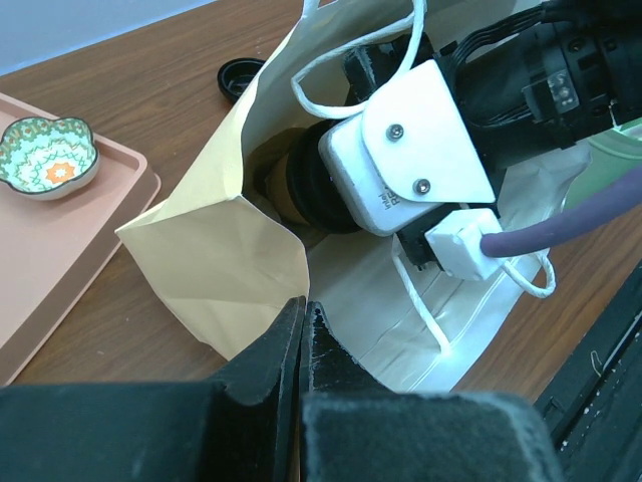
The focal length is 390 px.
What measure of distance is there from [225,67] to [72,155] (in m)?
0.219

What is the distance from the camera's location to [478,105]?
176 millimetres

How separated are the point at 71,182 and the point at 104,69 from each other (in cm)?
23.5

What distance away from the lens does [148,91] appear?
1.680 ft

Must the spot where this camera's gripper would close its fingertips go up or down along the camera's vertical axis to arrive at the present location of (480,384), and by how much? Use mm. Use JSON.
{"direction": "down", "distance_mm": 110}

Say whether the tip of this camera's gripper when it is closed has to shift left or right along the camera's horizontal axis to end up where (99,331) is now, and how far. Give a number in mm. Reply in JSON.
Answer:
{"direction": "left", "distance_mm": 202}

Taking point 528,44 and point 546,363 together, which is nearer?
point 528,44

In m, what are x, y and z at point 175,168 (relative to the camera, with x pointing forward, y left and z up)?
(0.457, 0.179, 0.089)

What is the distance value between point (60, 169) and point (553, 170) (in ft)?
1.493

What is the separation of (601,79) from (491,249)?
3.64 inches

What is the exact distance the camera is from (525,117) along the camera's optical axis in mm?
167

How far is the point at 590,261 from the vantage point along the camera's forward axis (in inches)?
18.02

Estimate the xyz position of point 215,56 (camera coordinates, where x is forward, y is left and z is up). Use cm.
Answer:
(56.0, 16.2, 27.0)

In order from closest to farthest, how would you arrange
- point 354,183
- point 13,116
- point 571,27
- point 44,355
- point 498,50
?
point 354,183 → point 571,27 → point 498,50 → point 44,355 → point 13,116

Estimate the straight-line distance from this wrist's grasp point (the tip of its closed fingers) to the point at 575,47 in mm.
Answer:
145

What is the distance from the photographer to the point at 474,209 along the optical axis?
0.134 meters

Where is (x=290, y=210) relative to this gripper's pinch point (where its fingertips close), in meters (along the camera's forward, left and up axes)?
(0.158, 0.021, 0.051)

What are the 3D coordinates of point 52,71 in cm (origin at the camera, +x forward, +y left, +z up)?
(51.1, 36.3, 22.8)

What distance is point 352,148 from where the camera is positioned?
0.407 feet

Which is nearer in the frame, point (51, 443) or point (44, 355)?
point (51, 443)

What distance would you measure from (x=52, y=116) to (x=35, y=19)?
0.551 ft

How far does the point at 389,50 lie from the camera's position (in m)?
0.178

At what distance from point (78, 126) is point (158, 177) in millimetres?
92

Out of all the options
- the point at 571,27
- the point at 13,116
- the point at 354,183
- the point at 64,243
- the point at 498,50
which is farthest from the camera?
the point at 13,116

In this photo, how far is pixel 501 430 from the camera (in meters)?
0.032

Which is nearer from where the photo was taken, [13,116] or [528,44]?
[528,44]

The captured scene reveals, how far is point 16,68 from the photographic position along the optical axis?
50.6 centimetres
